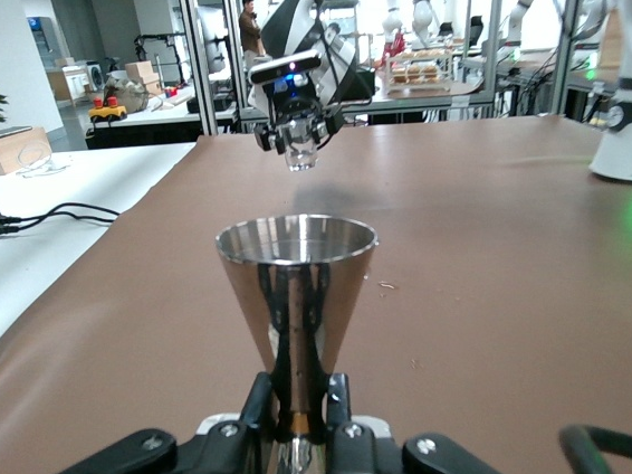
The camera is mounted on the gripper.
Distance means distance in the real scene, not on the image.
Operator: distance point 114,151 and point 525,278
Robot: 132.3 centimeters
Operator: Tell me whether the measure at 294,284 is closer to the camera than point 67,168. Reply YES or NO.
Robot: YES
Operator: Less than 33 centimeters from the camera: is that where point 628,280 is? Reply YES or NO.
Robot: NO
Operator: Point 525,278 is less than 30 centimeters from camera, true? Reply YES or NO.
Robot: NO
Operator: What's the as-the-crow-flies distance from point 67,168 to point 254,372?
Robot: 113.5 centimeters
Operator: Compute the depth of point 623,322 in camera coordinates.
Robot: 44.5 centimeters
